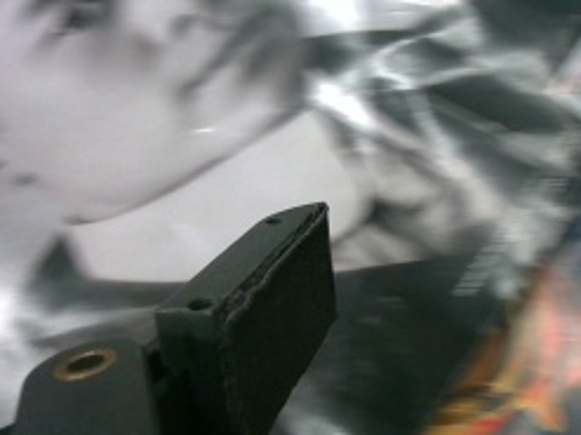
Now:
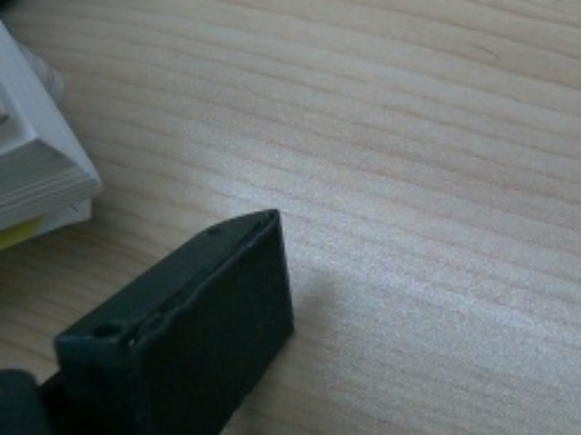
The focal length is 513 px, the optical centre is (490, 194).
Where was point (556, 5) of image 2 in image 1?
out of view
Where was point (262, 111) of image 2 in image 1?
out of view
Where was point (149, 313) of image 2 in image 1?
on the gripper
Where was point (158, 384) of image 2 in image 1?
on the gripper
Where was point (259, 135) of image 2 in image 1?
out of view
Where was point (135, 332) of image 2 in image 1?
on the gripper
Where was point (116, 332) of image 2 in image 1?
on the gripper
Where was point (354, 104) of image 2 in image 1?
out of view
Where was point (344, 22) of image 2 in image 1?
out of view
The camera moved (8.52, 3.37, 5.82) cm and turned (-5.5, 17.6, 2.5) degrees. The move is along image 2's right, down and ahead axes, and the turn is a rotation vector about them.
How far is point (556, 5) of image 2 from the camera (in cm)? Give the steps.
Same point in image 1: out of view, so can't triangulate
Depth by eye ≈ 13.2 cm
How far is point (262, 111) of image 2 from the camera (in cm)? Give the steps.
Same point in image 1: out of view, so can't triangulate
Depth by eye ≈ 11.8 cm
